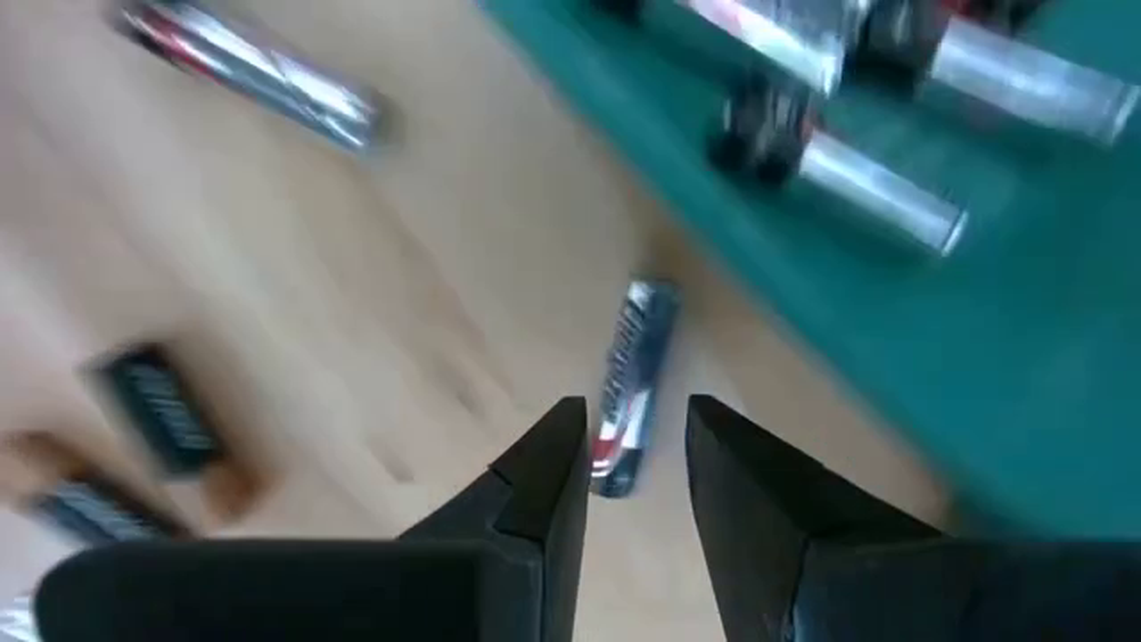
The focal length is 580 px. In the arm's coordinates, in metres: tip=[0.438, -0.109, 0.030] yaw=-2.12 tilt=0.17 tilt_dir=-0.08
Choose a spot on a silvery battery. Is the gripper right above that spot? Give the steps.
Silvery battery: at (635, 357)
Where the gripper would land: (633, 389)
Error right in the image: about 0.001 m
Error up in the image: about 0.009 m
Image right, in the arm's axes = (cos(yaw), sin(yaw)) = (cos(-2.12), sin(-2.12)) = (-0.522, -0.853)
Image up, in the arm's axes = (-sin(yaw), cos(yaw)) = (0.853, -0.522)
Move = error right * image right + error up * image up = 0.001 * (-0.522, -0.853) + 0.009 * (0.853, -0.522) = (0.007, -0.006) m
Target = tip + move = (0.438, -0.109) + (0.007, -0.006) = (0.445, -0.115) m
Length of the move = sqrt(0.007^2 + (-0.006)^2) = 0.009 m
Lined up (within 0.02 m)? 0.009 < 0.02, so yes
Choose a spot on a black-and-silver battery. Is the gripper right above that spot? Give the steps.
Black-and-silver battery: at (200, 41)
Where the gripper would land: (633, 389)
Error right in the image: about -0.091 m
Error up in the image: about 0.074 m
Image right, in the arm's axes = (cos(yaw), sin(yaw)) = (cos(-2.12), sin(-2.12)) = (-0.522, -0.853)
Image up, in the arm's axes = (-sin(yaw), cos(yaw)) = (0.853, -0.522)
Move = error right * image right + error up * image up = -0.091 * (-0.522, -0.853) + 0.074 * (0.853, -0.522) = (0.111, 0.039) m
Target = tip + move = (0.438, -0.109) + (0.111, 0.039) = (0.549, -0.070) m
Length of the move = sqrt(0.111^2 + 0.039^2) = 0.118 m
Lined up (within 0.02 m)? 0.118 >= 0.02, so no
